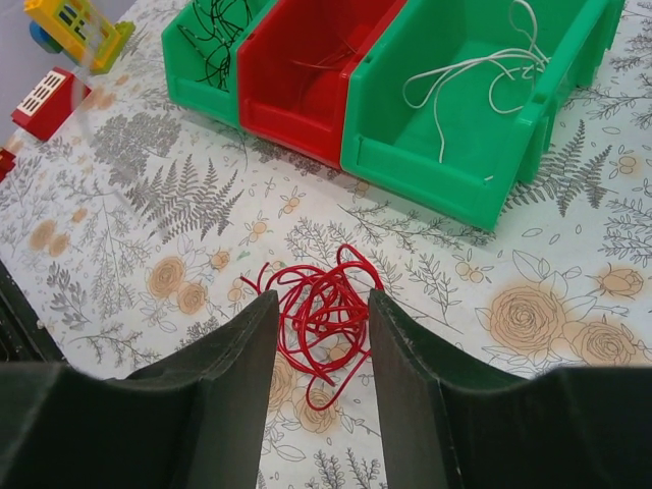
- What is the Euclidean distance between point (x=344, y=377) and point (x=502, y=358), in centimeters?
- 9.8 cm.
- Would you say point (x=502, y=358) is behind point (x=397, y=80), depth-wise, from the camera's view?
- No.
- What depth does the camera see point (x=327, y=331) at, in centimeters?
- 26.9 cm.
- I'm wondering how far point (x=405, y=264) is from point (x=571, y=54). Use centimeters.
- 15.3 cm.
